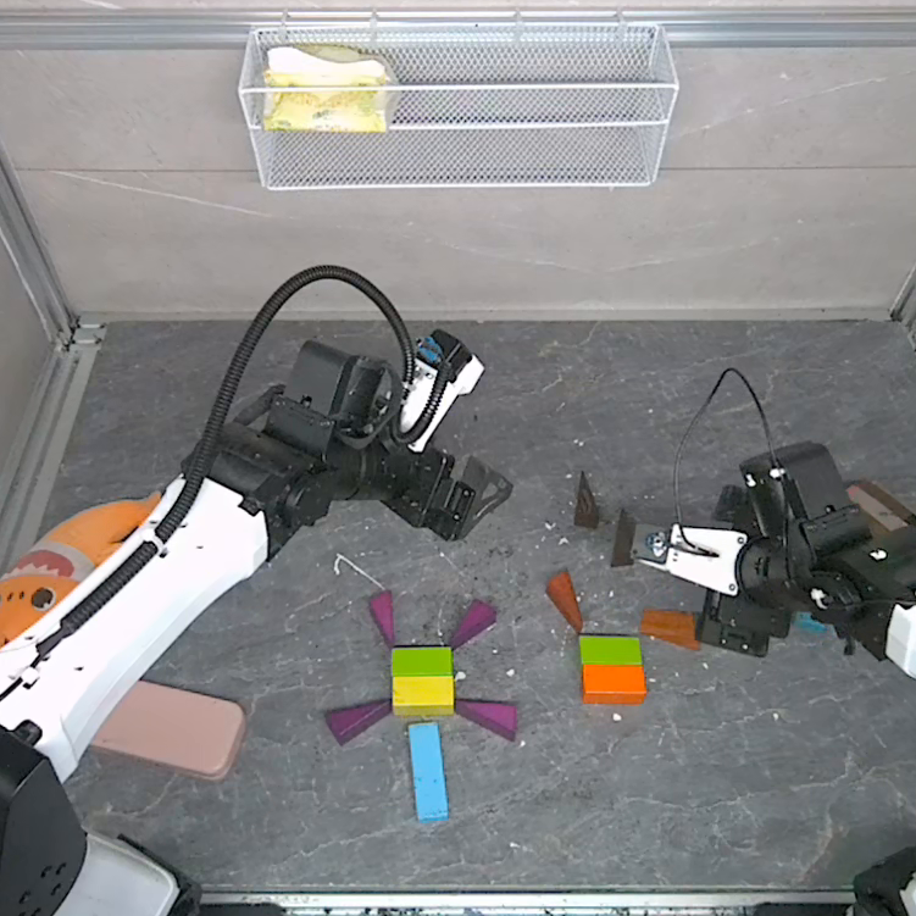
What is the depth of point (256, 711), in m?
0.888
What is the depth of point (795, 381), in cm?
116.5
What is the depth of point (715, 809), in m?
0.829
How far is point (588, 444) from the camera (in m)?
1.099
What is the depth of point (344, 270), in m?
0.637
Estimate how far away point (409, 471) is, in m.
0.692
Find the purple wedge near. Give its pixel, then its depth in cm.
(345, 721), 86.0 cm
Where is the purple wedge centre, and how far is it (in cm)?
(500, 719), 85.9 cm
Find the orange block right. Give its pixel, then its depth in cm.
(620, 686), 87.7 cm
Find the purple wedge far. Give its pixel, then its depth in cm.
(479, 616), 93.2 cm
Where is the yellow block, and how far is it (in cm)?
(410, 697), 86.4 cm
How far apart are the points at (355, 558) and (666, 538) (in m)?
0.387
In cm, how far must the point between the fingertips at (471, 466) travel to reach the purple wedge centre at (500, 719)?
26.0
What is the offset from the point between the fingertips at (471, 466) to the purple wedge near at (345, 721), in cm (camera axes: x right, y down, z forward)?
-11.9, 25.2, 6.8
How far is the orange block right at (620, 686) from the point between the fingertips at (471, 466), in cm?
28.2
